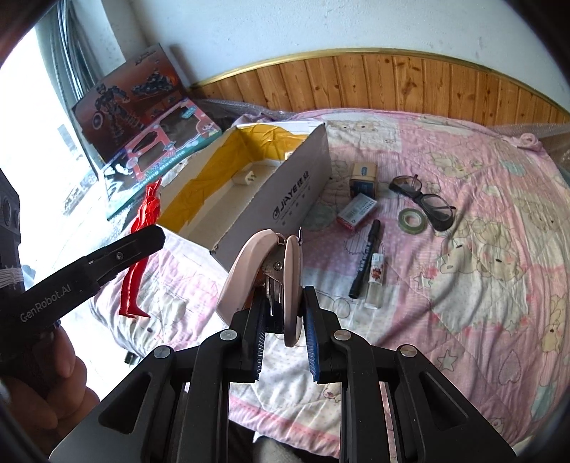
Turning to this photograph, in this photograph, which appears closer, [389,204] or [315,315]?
[315,315]

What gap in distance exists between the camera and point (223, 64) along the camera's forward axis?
0.617 m

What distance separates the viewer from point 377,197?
1.214 ft

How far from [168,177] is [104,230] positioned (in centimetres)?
28.2

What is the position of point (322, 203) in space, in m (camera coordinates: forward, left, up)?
(0.399, -0.074, 0.060)

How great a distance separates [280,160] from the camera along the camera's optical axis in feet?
1.627

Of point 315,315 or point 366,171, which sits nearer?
point 315,315

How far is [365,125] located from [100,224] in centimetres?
90.4

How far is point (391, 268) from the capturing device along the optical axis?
281mm

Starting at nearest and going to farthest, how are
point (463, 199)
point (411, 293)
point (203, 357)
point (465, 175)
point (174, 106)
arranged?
1. point (203, 357)
2. point (411, 293)
3. point (463, 199)
4. point (465, 175)
5. point (174, 106)

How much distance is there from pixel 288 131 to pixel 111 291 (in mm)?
540

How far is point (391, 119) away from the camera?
1.805 feet

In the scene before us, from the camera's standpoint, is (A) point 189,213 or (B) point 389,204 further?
(A) point 189,213

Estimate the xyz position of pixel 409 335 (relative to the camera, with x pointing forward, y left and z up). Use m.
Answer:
(0.215, -0.154, -0.121)

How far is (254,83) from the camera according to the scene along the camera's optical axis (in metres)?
0.655

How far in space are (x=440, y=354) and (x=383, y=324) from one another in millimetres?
90

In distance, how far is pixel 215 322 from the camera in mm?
296

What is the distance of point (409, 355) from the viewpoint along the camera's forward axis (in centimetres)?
6.2

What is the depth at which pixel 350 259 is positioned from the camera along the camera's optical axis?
0.308 meters

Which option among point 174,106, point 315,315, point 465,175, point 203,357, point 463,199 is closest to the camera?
point 203,357

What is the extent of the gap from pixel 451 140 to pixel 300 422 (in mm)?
699

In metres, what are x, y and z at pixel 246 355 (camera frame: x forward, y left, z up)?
(0.072, 0.013, -0.044)

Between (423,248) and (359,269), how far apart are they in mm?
111
